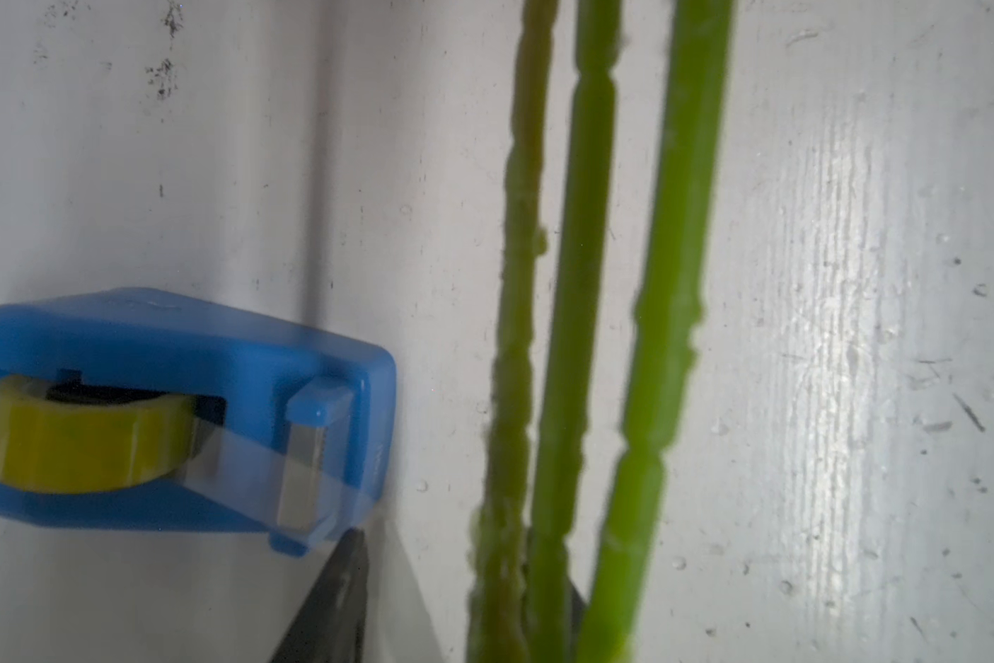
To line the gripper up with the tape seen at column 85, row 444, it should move 0.083 m left and 0.005 m up.
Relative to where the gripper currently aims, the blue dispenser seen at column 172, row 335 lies 0.073 m left and 0.016 m up.
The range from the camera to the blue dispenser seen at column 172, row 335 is 0.131 m.
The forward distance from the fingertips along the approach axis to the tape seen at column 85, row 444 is 0.021 m.
